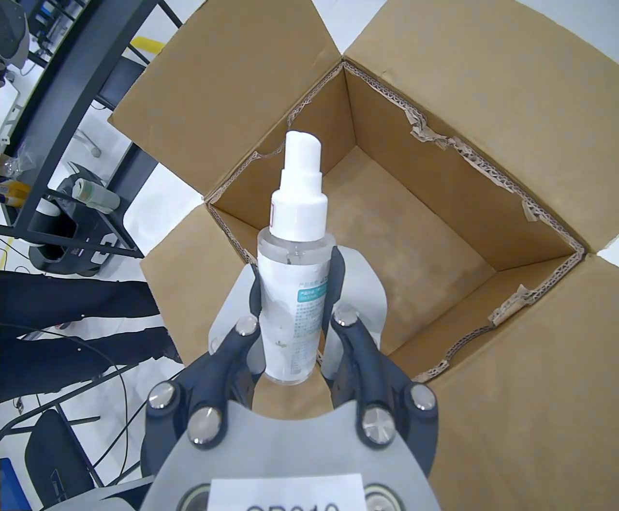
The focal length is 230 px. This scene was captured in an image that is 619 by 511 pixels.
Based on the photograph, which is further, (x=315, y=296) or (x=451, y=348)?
(x=451, y=348)

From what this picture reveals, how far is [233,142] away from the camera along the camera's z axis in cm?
27.0

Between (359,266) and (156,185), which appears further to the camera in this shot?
(156,185)

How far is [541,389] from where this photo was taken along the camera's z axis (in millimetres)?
152

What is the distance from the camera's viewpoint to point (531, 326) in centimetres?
16.8

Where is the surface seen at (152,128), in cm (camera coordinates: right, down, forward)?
(-15.4, -12.9, 23.3)

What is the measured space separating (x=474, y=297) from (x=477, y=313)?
0.070m

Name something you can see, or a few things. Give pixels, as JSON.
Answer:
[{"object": "clear spray bottle", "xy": [293, 270]}]

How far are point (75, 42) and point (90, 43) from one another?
0.361 ft

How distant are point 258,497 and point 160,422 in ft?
0.110

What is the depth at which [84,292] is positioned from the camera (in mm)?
749

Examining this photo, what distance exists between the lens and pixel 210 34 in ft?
0.669

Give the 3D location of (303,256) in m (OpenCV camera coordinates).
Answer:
(0.000, 0.002, 0.096)

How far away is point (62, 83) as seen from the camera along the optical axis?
55.2 centimetres

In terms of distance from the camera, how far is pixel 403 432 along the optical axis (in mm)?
63

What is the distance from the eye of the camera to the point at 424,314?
33.0 cm

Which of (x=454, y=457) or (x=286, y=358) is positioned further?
(x=454, y=457)

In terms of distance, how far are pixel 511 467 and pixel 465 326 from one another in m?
0.110
